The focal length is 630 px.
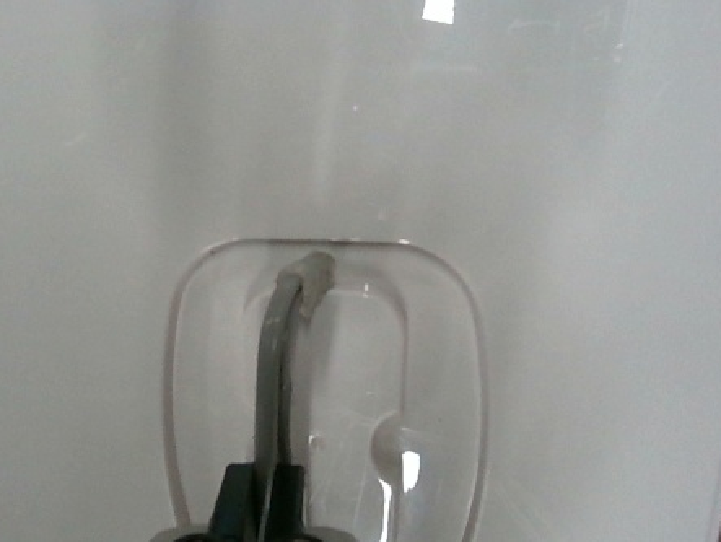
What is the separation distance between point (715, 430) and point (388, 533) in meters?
0.121

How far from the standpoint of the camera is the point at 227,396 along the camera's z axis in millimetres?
245

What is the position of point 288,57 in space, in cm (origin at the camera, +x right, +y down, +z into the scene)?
(-2.5, -7.2, 21.4)

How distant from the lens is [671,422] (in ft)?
0.746

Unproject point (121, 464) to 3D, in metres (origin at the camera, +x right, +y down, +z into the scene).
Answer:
(-0.102, 0.083, 0.259)

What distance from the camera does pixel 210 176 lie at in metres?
0.229

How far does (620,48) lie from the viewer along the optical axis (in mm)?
205

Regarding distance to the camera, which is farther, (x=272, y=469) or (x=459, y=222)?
(x=459, y=222)

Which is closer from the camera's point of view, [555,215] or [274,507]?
[274,507]

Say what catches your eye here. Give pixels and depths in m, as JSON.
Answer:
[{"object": "handle", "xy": [275, 358], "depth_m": 0.161}]

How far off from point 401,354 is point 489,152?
7.7cm

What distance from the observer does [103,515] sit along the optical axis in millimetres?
269

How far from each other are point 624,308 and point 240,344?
0.138 meters

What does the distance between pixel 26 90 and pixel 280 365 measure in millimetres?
155

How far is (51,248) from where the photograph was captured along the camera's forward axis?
9.57 inches

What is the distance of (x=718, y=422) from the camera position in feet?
0.738

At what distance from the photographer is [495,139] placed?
21.6cm
